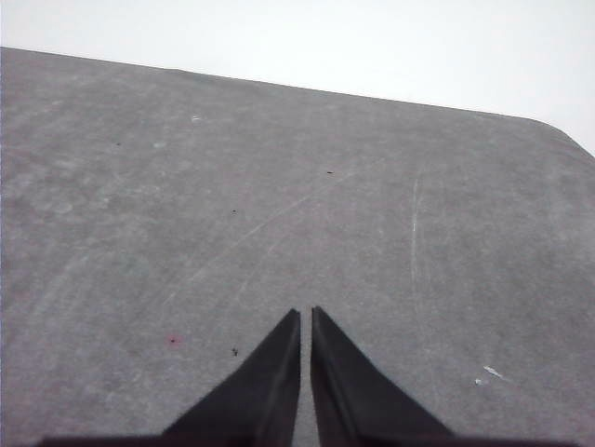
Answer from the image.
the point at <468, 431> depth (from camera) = 22 centimeters
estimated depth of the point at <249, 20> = 64 centimeters
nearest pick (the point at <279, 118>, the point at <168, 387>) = the point at <168, 387>
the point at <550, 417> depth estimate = 24 centimeters
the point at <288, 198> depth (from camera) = 40 centimeters
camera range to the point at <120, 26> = 65 centimeters
